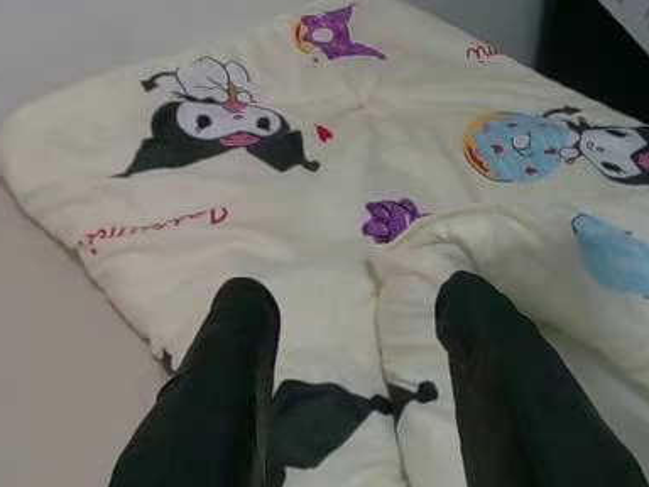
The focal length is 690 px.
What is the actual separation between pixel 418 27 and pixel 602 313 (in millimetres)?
573

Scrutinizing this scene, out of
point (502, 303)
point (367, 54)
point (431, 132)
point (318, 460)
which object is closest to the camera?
point (502, 303)

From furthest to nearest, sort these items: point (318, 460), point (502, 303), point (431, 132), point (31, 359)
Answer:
1. point (431, 132)
2. point (31, 359)
3. point (318, 460)
4. point (502, 303)

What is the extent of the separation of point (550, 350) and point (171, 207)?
23.77 inches

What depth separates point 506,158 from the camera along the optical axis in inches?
28.82

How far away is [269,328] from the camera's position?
9.4 cm

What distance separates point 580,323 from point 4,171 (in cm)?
60.6

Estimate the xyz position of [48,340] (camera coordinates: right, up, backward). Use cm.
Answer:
(-24.5, -8.6, -60.7)

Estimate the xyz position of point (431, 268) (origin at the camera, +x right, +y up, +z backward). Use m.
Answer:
(0.078, -0.017, -0.503)

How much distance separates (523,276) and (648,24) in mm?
227

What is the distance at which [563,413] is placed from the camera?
0.075 meters

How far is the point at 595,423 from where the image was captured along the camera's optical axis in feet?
0.243

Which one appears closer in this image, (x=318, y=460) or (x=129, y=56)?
(x=318, y=460)

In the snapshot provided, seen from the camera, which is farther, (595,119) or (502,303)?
(595,119)

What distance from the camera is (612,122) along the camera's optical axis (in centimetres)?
80.1

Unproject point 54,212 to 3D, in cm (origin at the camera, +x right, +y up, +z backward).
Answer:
(-27.3, 3.2, -68.7)

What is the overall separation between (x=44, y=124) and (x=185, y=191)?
0.203 m

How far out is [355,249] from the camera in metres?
0.620

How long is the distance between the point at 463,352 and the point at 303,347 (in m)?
0.447

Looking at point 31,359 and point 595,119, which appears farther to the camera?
point 595,119

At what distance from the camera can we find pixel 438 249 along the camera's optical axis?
1.695 feet

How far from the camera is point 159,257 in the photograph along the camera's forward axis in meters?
0.611

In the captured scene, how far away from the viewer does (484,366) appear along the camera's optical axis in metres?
0.082
